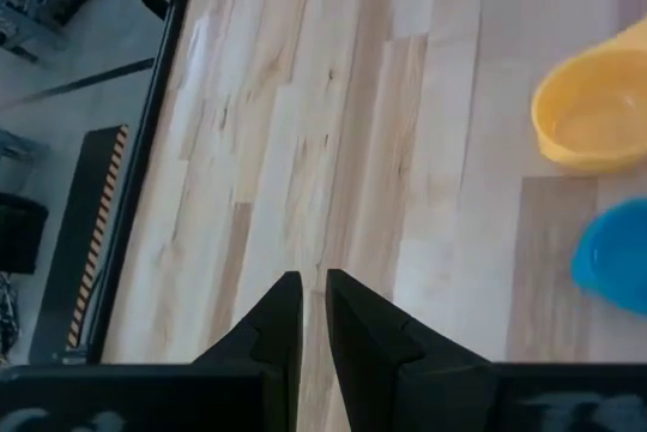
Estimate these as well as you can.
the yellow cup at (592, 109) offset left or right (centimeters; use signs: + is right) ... 21.9
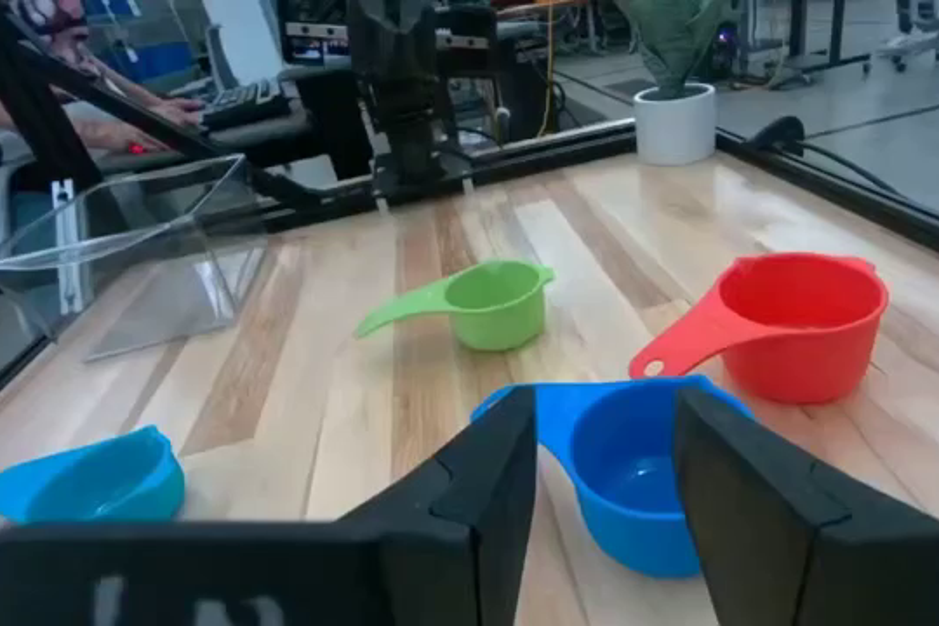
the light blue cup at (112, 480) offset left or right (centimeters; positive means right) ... -24.7
